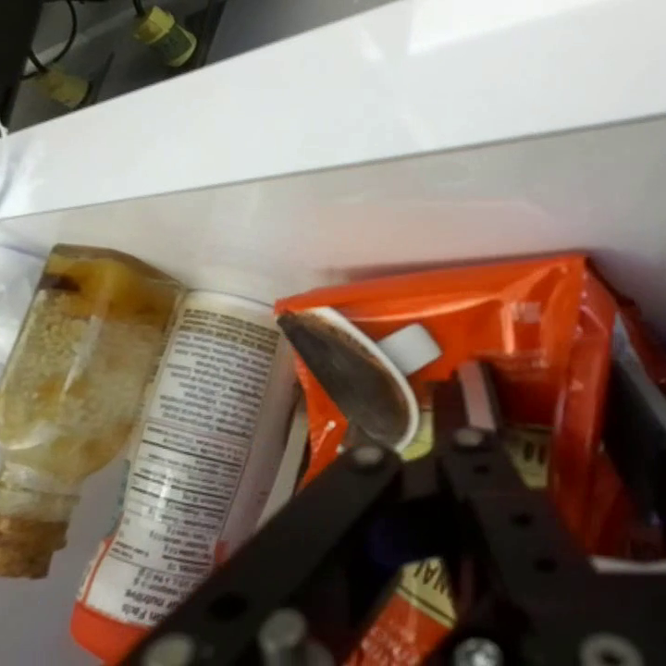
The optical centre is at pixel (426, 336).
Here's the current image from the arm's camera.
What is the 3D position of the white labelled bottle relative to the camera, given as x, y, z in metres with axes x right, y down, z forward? (-0.084, 0.035, 0.258)
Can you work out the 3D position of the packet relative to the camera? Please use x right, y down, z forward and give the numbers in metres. (0.005, -0.008, 0.169)
